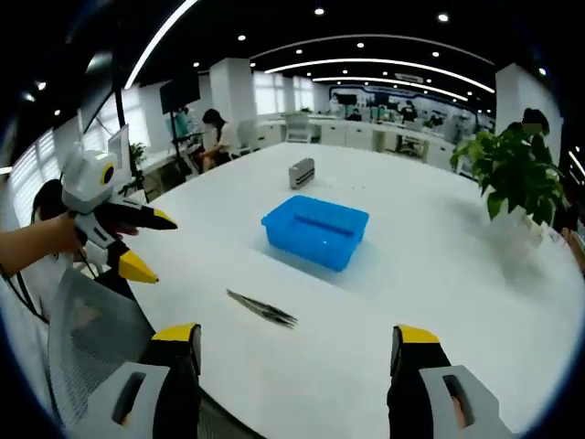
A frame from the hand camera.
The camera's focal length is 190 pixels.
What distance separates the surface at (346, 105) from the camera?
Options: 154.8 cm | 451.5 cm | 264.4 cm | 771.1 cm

451.5 cm

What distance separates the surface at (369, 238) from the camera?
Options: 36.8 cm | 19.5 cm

36.8 cm

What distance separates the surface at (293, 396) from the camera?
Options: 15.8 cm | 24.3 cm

15.8 cm

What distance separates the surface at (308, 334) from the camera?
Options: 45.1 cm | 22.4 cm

22.4 cm

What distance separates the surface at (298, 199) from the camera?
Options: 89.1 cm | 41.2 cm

41.2 cm

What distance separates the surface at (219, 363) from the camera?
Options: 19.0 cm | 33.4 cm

19.0 cm

